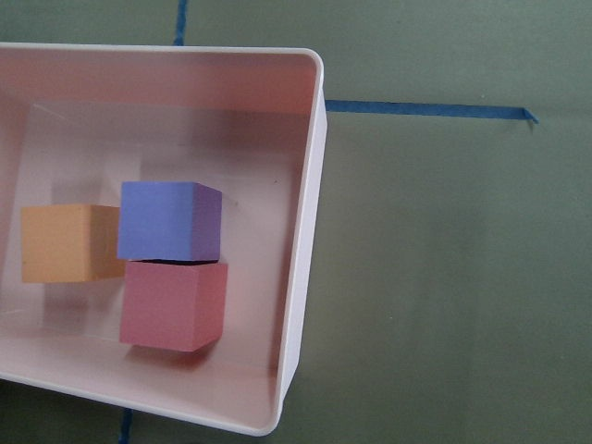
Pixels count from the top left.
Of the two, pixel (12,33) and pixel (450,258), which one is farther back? pixel (12,33)
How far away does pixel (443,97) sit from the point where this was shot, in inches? 14.0
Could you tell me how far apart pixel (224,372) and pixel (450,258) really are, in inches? 8.2
